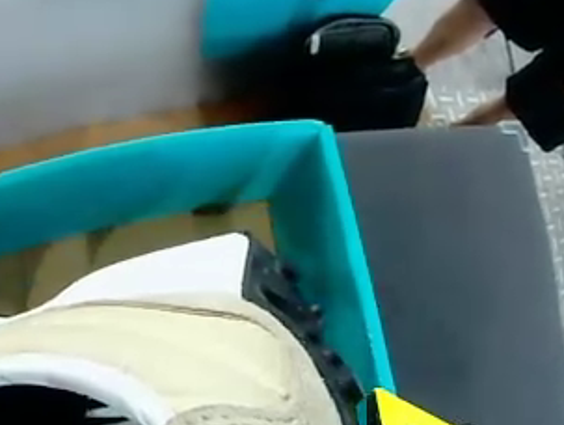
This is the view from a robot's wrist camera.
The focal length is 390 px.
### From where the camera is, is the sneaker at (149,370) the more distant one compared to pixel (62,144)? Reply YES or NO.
NO

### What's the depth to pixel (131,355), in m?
Around 0.071 metres.

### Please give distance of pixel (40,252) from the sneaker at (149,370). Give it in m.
~0.257 metres

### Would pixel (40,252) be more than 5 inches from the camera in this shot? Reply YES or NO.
YES

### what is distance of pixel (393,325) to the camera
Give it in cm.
32.6 centimetres or so.

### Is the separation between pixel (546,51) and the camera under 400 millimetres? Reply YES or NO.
NO

